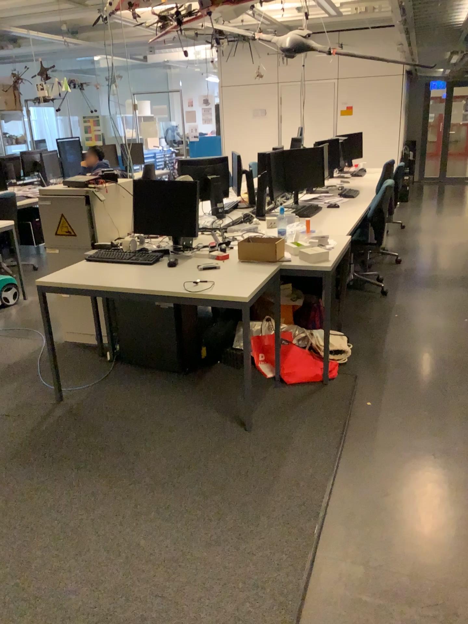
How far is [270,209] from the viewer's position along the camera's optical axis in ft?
13.8

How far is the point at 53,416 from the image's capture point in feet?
9.26

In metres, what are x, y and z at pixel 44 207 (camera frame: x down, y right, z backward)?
(-0.65, -1.25, -3.44)

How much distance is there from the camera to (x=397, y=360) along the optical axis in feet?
10.9

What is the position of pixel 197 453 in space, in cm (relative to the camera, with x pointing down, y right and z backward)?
(70, -17, -247)

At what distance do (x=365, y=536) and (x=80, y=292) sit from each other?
1.76 metres

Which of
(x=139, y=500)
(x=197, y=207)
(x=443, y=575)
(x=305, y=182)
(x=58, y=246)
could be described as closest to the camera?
(x=443, y=575)

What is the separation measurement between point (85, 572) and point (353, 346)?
228cm

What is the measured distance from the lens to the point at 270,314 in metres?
3.06

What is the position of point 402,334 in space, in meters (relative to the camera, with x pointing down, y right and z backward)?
(0.21, 1.21, -3.72)

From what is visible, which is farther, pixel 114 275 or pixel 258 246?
pixel 258 246

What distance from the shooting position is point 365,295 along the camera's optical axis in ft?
14.9

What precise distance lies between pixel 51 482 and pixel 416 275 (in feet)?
12.7

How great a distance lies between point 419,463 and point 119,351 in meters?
2.01

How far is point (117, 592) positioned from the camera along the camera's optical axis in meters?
1.75

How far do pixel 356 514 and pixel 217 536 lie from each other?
55 centimetres

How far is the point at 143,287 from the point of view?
2592 millimetres

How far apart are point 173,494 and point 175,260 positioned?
1327 mm

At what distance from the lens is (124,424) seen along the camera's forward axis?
273cm

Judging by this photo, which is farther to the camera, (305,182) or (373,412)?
(305,182)

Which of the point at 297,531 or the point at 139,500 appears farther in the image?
the point at 139,500

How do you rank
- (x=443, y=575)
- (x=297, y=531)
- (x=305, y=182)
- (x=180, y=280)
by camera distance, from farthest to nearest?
(x=305, y=182) > (x=180, y=280) > (x=297, y=531) > (x=443, y=575)

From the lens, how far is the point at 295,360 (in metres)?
3.20
